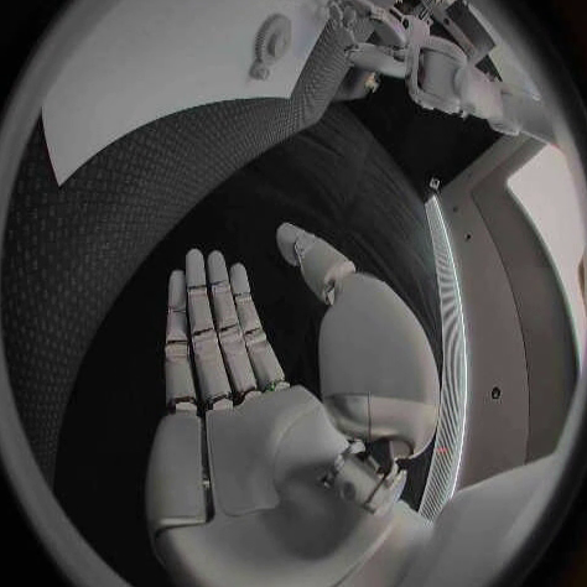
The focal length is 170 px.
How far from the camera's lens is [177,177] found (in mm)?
168

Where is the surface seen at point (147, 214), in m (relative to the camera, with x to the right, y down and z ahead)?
(-0.181, -0.078, 0.151)

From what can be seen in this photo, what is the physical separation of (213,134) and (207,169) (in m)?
0.050

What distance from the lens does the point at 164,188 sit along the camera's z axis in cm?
15.6

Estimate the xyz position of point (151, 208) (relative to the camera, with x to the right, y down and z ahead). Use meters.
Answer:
(-0.176, -0.085, 0.152)

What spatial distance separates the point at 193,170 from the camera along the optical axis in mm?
189

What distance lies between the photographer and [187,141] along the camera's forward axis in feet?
0.479

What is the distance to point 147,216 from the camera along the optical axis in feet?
0.500

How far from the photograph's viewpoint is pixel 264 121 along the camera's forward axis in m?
0.269

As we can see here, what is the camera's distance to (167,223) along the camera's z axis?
0.200 m

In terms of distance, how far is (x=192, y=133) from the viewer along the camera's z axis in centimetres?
14.4

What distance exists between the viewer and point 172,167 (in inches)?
5.88

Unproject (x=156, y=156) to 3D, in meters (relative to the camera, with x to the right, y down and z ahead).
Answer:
(-0.145, -0.116, 0.118)

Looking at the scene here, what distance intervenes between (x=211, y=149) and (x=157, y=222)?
11.5 centimetres
